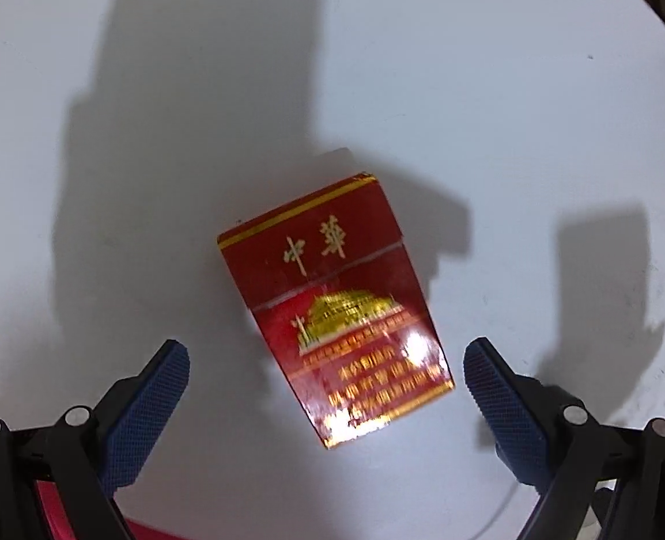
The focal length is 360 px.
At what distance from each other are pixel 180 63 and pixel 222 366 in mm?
124

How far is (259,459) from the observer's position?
146mm

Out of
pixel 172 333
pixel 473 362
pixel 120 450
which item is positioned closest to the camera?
pixel 120 450

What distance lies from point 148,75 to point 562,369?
0.816ft

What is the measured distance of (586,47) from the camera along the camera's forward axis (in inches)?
5.32

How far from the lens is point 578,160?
14.4 cm

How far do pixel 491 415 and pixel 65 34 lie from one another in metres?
0.23

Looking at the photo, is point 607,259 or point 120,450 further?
point 607,259

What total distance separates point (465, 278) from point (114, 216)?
147 mm

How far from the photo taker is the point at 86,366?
128 millimetres

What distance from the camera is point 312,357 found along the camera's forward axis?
0.12 meters

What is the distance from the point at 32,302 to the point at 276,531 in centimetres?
17.3

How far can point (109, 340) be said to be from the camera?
12.8 centimetres

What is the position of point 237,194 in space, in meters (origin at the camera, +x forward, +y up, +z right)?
(0.126, 0.028, -0.035)

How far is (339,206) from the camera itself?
109 millimetres

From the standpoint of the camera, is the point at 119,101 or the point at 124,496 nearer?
the point at 119,101

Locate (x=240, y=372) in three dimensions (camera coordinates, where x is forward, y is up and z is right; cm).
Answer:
(13.8, -4.2, -3.8)

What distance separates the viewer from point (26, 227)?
0.371 ft

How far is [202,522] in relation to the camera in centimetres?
15.1

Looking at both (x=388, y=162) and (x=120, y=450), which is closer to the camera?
(x=120, y=450)

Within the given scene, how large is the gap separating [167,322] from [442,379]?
109mm

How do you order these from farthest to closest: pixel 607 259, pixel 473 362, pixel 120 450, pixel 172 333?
pixel 607 259 → pixel 172 333 → pixel 473 362 → pixel 120 450

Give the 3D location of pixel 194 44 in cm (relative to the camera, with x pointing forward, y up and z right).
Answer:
(11.2, 8.9, -5.5)
